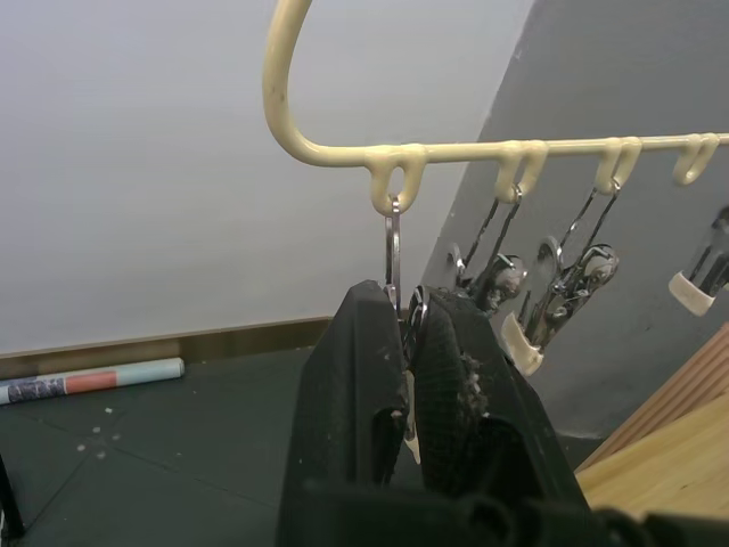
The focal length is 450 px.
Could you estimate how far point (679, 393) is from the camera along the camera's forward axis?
1.417 feet

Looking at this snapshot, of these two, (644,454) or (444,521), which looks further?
(644,454)

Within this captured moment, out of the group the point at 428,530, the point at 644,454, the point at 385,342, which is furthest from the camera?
the point at 644,454

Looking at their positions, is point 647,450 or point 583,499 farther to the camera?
point 647,450

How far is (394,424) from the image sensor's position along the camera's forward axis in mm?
63

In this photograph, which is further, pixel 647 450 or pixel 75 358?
pixel 75 358

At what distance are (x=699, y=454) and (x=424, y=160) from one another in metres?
0.37

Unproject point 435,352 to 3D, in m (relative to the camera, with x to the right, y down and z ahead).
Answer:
(0.013, 0.014, 0.079)

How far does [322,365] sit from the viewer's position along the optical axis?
0.07m

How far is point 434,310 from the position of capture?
0.09 meters

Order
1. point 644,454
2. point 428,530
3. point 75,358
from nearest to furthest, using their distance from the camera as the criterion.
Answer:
point 428,530 → point 644,454 → point 75,358

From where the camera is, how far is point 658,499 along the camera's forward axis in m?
0.32

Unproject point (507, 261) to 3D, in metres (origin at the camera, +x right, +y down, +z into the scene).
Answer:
(0.060, -0.005, 0.185)

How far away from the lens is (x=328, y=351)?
0.07 m

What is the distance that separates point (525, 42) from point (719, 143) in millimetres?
741

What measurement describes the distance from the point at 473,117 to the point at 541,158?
0.85 metres

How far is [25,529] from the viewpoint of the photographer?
0.79m

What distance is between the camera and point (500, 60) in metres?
0.87

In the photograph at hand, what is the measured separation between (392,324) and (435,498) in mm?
31

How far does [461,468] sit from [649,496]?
357 millimetres

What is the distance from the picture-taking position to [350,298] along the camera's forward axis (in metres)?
0.08

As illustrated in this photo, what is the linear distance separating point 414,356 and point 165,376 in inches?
41.20

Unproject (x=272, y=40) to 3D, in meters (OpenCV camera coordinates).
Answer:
(-0.019, -0.049, 0.093)
